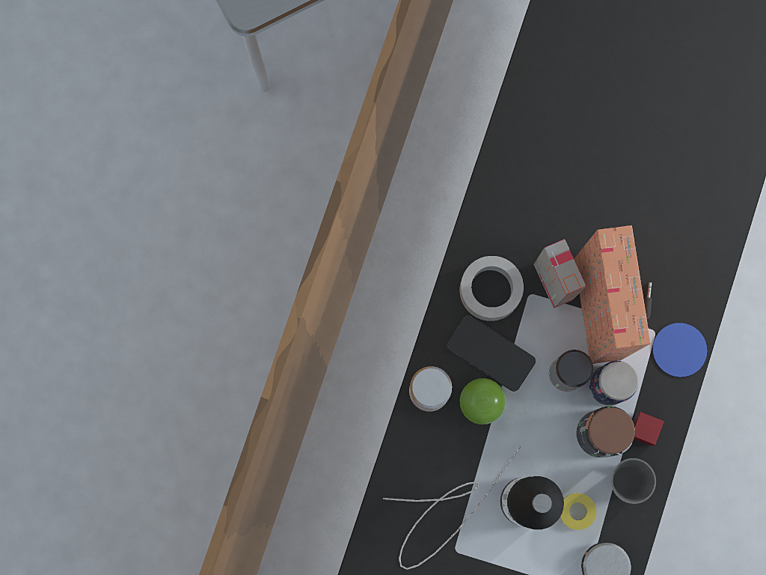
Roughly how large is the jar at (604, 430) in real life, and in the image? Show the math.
Real size ≈ 8.4 cm
Opposite edges: (599, 408), (611, 456)
Size in the image = √((611 − 599)² + (456 − 408)²) = 49 px
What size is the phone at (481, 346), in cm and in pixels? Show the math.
Real size ≈ 15.5 cm
Opposite edges: (456, 330), (526, 376)
Size in the image = √((526 − 456)² + (376 − 330)²) = 84 px
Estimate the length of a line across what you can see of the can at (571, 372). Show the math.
Real size ≈ 6.2 cm
Opposite edges: (561, 355), (580, 385)
Size in the image = √((580 − 561)² + (385 − 355)²) = 36 px
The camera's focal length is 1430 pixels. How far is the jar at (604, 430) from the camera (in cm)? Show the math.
Depth = focal length × real size ÷ size in the image = 1430 × 8.4 ÷ 49 = 245.1 cm
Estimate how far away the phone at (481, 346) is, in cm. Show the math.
Depth = focal length × real size ÷ size in the image = 1430 × 15.5 ÷ 84 = 263.9 cm
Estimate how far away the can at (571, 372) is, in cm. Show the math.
Depth = focal length × real size ÷ size in the image = 1430 × 6.2 ÷ 36 = 246.3 cm
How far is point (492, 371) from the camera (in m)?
2.624
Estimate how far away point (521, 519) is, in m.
2.356
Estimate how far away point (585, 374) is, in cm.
250.9
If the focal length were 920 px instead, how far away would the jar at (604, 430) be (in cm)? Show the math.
Depth = focal length × real size ÷ size in the image = 920 × 8.4 ÷ 49 = 157.7 cm
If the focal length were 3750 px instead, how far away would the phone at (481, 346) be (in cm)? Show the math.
Depth = focal length × real size ÷ size in the image = 3750 × 15.5 ÷ 84 = 692.0 cm
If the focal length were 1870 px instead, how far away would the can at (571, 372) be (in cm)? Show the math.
Depth = focal length × real size ÷ size in the image = 1870 × 6.2 ÷ 36 = 322.1 cm
